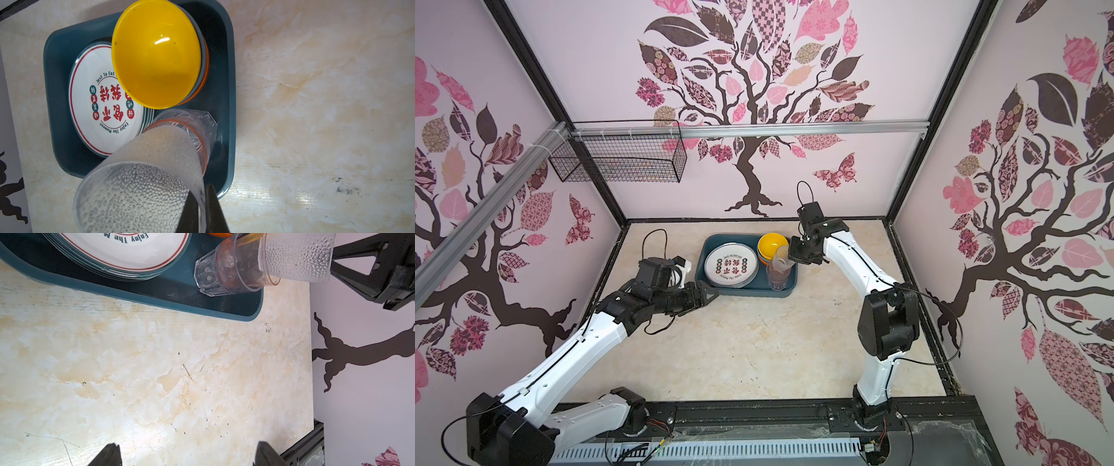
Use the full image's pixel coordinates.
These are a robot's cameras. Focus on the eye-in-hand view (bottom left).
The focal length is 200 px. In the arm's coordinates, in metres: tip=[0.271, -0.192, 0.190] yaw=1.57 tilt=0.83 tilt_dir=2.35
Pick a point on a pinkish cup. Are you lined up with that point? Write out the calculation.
Pinkish cup: pixel (234, 261)
Spot straight below the gripper: (85, 397)
Gap right in the picture ≈ 0.157 m
Gap up in the picture ≈ 0.162 m
Picture right, in the arm's axes = (cos(yaw), sin(yaw)) = (cos(1.57), sin(1.57)) = (0.001, 1.000)
Picture up, in the arm's axes = (-sin(yaw), cos(yaw)) = (-1.000, 0.001)
Move = gap right × picture right + gap up × picture up = 0.157 × (0.001, 1.000) + 0.162 × (-1.000, 0.001) = (-0.162, 0.157) m
Target = tip + move = (0.271, -0.192) + (-0.162, 0.157) = (0.109, -0.035) m
Length of the move = √((-0.162)² + 0.157²) = 0.226 m
Lined up (within 0.02 m)? 0.226 ≥ 0.02, so no
